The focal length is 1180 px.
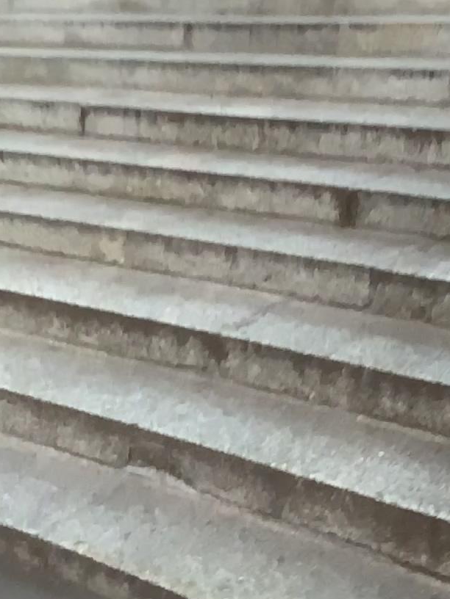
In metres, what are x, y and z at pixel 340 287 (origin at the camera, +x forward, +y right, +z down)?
(3.32, 0.32, -0.03)

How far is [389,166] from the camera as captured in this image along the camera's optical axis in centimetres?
367

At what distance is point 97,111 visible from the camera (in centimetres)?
466

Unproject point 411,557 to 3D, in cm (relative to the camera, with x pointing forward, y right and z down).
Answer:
(250, 39, 53)

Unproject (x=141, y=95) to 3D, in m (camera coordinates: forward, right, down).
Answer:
(4.62, -0.33, -0.81)

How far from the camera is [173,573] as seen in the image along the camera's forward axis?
2574 millimetres

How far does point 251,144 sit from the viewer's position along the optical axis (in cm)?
406

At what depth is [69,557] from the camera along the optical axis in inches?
107

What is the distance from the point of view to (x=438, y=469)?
262 centimetres

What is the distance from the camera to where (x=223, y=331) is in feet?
10.6

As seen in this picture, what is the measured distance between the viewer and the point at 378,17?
4.62m

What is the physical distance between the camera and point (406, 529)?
2567 mm
